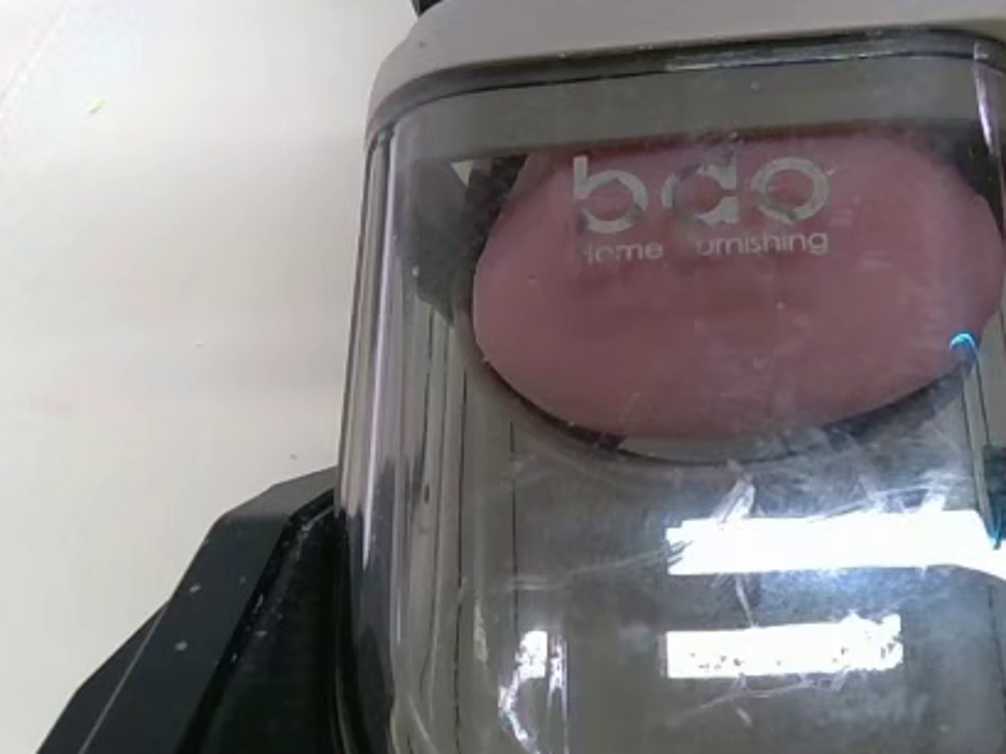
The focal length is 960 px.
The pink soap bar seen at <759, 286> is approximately 0.025 m in width.
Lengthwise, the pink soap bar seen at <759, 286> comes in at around 0.046 m.
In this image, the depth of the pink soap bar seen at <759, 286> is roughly 0.081 m.
